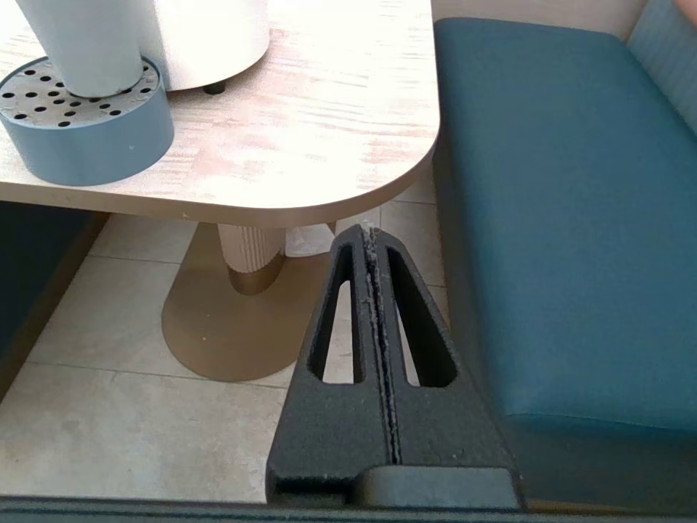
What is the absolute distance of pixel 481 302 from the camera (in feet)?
2.344

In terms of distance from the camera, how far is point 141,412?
0.958 metres

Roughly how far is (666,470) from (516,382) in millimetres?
264

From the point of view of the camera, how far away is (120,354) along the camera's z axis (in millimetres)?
1042

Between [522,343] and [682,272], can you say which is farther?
[682,272]

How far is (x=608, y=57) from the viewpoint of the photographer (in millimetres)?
1163

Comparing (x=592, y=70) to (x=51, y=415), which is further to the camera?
(x=592, y=70)

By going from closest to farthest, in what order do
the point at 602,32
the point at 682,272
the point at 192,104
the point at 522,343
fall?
1. the point at 192,104
2. the point at 522,343
3. the point at 682,272
4. the point at 602,32

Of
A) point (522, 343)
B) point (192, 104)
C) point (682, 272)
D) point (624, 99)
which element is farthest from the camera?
point (624, 99)

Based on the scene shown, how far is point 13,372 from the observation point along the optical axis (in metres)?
0.955

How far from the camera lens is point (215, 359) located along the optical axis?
105.9 centimetres

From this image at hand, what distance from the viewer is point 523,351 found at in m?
0.612

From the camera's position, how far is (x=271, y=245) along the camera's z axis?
1119 mm

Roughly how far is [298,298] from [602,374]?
2.405 feet

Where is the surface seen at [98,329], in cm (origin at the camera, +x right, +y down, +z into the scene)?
(-59.8, 16.2, 107.8)

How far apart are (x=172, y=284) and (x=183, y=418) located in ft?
1.219

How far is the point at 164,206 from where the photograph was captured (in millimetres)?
337

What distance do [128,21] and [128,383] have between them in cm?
86.3

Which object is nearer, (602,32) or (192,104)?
(192,104)

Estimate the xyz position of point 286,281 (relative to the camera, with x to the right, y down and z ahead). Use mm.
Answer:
(-166, 52, 1218)

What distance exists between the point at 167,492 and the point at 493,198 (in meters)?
0.810

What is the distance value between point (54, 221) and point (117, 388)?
41.3cm

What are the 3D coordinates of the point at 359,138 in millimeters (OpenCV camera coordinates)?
(8, -103, 392)
